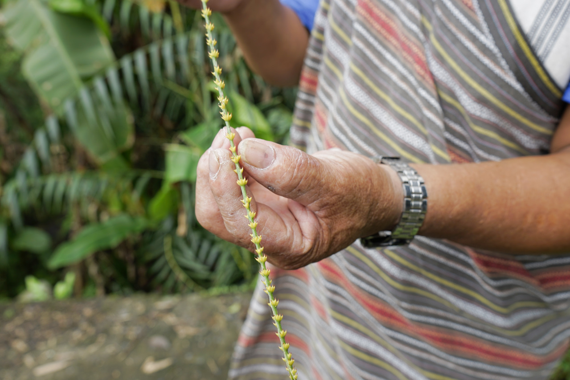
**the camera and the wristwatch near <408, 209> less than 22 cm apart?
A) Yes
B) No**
B

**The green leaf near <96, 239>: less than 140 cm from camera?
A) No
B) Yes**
B

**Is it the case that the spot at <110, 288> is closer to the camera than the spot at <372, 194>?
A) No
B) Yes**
A

